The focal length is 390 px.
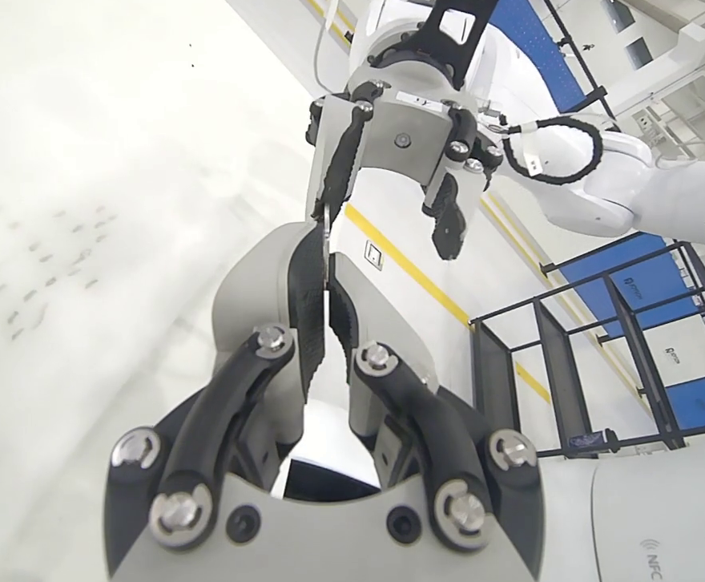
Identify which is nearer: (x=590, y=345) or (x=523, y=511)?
(x=523, y=511)

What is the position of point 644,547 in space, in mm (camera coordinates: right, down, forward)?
(225, 198, 302)

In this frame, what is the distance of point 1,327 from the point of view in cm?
19.5

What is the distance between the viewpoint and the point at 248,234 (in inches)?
14.54

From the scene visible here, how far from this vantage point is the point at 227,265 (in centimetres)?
33.6

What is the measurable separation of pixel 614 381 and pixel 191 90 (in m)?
4.563

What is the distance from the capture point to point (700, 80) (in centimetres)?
458.6

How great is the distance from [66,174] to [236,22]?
0.377m

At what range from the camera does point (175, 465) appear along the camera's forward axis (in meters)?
0.067

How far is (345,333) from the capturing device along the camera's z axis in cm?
10.9

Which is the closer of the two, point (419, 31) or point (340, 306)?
point (340, 306)

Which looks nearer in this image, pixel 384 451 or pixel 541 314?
pixel 384 451

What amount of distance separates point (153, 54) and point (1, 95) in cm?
16.5

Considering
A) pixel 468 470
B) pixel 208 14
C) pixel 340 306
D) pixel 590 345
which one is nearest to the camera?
pixel 468 470

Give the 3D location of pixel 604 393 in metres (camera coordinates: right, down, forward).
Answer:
(2.211, 0.896, 3.482)

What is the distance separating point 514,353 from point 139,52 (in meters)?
2.604

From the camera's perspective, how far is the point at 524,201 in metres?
3.628

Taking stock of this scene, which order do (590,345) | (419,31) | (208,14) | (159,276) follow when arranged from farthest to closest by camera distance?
(590,345) → (208,14) → (159,276) → (419,31)

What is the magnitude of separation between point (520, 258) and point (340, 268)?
3892 millimetres

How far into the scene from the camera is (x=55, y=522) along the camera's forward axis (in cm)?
19.2

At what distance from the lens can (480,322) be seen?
7.423 ft

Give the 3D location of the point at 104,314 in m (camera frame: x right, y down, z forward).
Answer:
(-0.162, 0.016, 0.241)

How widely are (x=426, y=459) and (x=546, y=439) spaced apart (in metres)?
2.828
